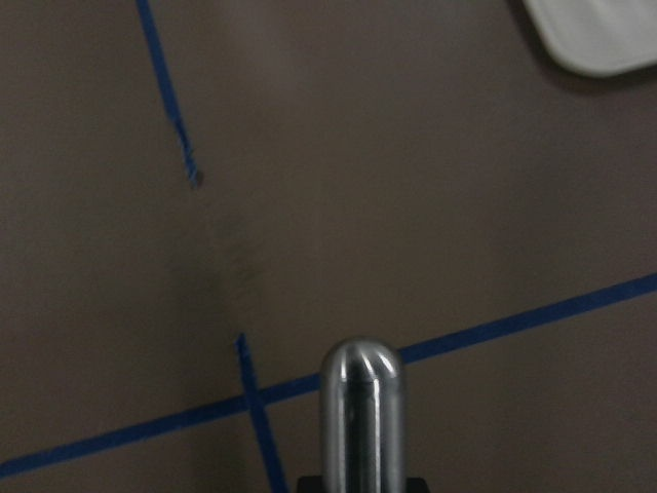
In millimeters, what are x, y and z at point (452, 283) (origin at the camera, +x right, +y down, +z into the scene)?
(79, 22, 305)

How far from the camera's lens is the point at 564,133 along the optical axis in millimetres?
325

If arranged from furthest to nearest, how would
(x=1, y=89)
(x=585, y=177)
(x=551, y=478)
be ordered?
(x=1, y=89) > (x=585, y=177) > (x=551, y=478)

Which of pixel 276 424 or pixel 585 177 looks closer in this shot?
pixel 276 424

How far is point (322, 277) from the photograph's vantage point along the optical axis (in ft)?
1.026

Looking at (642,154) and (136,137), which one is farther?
(136,137)

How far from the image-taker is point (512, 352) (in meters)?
0.291

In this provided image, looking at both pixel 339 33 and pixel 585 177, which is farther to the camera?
pixel 339 33

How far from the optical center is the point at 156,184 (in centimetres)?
34.0

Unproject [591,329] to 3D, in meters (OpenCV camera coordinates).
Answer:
(0.160, 0.049, 0.291)

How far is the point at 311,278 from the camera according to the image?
313mm

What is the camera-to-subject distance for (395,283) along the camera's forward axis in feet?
1.011

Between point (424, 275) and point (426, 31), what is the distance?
0.185m

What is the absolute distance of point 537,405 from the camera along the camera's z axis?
0.283 meters

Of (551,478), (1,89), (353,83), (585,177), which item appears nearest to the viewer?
(551,478)

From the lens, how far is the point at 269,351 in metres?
0.304

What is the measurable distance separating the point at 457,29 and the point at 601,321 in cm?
22.7

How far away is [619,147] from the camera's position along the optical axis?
318 mm

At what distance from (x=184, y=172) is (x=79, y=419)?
17.6 centimetres

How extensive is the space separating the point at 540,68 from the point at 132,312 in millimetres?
328

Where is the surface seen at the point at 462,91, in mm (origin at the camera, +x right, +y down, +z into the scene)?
(94, -111, 338)

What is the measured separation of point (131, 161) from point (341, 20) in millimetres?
189

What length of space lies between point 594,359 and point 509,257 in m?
0.078
